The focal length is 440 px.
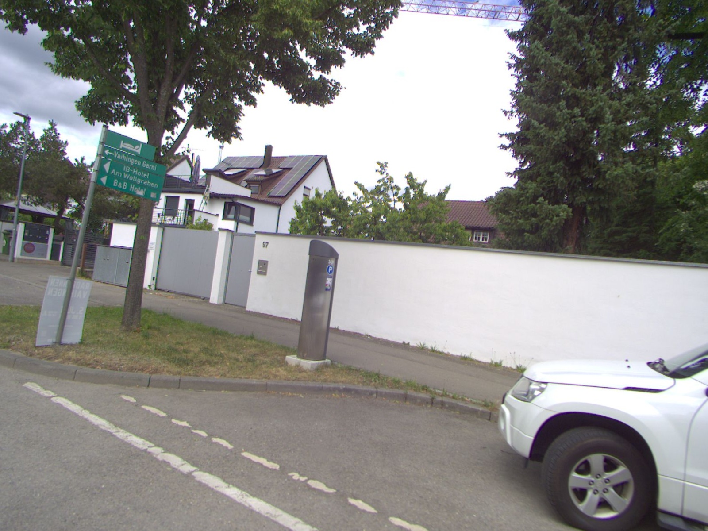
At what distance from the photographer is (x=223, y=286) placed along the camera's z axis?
13.4 m

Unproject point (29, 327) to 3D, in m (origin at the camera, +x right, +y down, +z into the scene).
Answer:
(-4.80, 0.88, 6.46)

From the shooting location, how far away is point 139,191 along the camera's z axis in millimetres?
6164

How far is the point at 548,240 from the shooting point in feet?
30.5

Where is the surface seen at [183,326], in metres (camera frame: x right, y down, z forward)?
(-3.33, 1.15, 8.52)

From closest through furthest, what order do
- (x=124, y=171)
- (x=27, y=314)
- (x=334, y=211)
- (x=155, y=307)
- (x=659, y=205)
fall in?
(x=124, y=171) < (x=27, y=314) < (x=155, y=307) < (x=659, y=205) < (x=334, y=211)

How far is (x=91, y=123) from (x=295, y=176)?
91.0ft

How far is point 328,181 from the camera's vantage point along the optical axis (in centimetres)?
3857

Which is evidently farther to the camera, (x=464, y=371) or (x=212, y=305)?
(x=212, y=305)

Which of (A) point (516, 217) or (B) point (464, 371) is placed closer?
(B) point (464, 371)

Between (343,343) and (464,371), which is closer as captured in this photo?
(464,371)

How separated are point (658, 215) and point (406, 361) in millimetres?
11753

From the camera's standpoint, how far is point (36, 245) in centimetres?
1948

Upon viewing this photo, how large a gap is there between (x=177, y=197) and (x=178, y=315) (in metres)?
24.1

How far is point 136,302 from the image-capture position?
7065mm

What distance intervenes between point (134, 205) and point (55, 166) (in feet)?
53.2

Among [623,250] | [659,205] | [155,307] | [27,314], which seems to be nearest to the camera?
[27,314]

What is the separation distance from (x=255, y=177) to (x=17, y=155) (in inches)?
680

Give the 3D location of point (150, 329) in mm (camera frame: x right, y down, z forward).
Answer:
(-3383, 1031, 7250)

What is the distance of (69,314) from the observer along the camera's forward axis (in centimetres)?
574

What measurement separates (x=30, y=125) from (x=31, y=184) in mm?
2548

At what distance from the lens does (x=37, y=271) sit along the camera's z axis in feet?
54.2

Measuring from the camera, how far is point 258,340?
26.0ft
